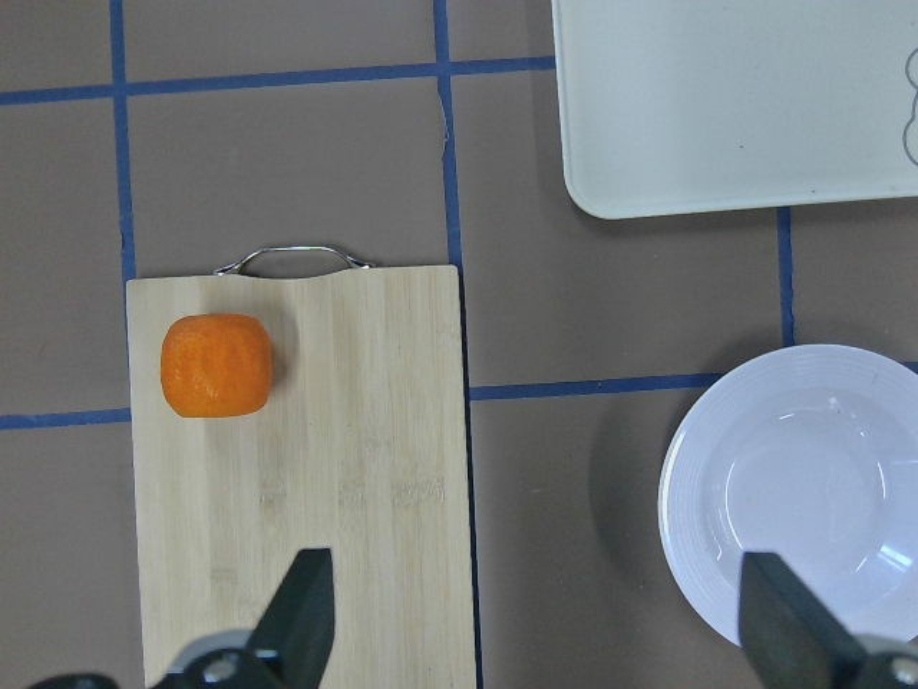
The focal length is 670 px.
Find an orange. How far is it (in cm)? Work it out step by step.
Location: (215, 362)
Edge pixels: (161, 365), (271, 365)
Size in the image = 271 − 161 = 110 px
True size ≈ 6.7 cm
Distance from the camera = focal length × true size ÷ size in the image = 670 × 6.7 ÷ 110 = 40.8 cm
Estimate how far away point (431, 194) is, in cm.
48.9
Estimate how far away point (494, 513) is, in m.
0.489
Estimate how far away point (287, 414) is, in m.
0.480
